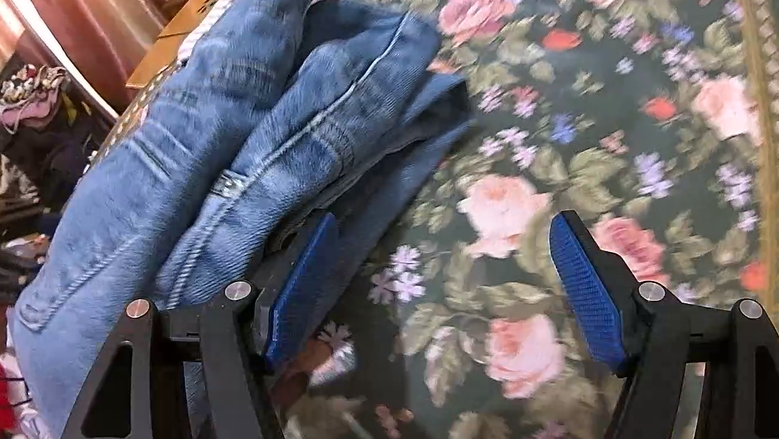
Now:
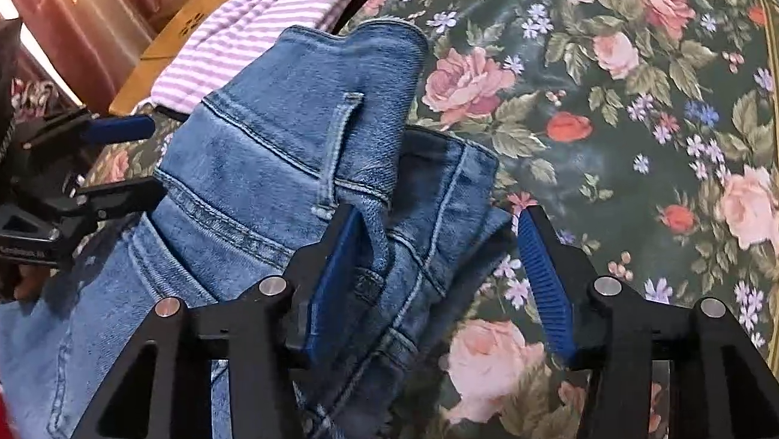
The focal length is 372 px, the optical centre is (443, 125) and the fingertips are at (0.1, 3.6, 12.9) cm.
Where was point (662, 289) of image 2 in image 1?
[652, 162]
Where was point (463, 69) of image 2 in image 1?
[472, 1]
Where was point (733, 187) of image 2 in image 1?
[709, 89]
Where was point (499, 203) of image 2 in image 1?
[502, 97]
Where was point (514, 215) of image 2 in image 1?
[519, 103]
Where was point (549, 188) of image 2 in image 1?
[548, 83]
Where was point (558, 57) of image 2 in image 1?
out of view
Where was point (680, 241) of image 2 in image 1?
[662, 127]
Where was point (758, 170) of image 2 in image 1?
[733, 78]
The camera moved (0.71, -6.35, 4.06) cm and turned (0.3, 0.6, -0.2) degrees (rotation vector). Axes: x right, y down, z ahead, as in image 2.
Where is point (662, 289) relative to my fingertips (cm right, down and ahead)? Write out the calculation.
In image 1: (652, 162)
Lens distortion: too large to triangulate
Estimated depth ≈ 15.8 cm
Right of the camera ≈ 11.6 cm
Down from the camera ≈ 8.7 cm
Offset = (right, down, depth) − fingertips = (11.6, 8.7, 15.8) − (0.1, 3.6, 12.9) = (11.5, 5.1, 2.9) cm
Between the fingers? no
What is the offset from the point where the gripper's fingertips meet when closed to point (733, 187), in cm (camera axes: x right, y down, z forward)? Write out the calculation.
In image 1: (709, 89)
Lens distortion: too large to triangulate
Estimated depth ≈ 17.8 cm
Right of the camera ≈ 18.2 cm
Down from the camera ≈ 3.9 cm
Offset = (right, down, depth) − fingertips = (18.2, 3.9, 17.8) − (0.1, 3.6, 12.9) = (18.1, 0.3, 4.9) cm
Between the fingers? no
